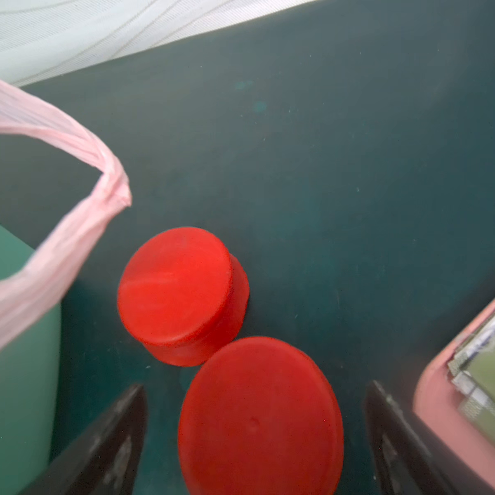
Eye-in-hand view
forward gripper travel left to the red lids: 49 mm
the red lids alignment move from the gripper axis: 38 mm to the left; 6 mm up
